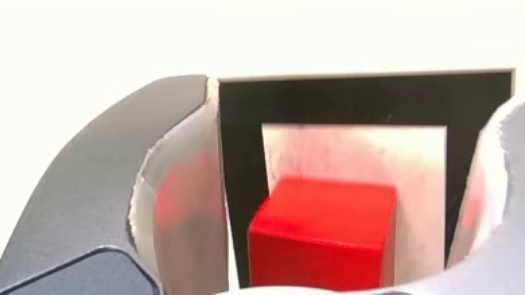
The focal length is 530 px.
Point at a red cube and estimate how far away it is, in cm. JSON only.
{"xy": [319, 233], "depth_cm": 15.6}
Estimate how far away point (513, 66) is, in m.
0.152
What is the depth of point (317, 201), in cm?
17.4
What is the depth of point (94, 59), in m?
0.210
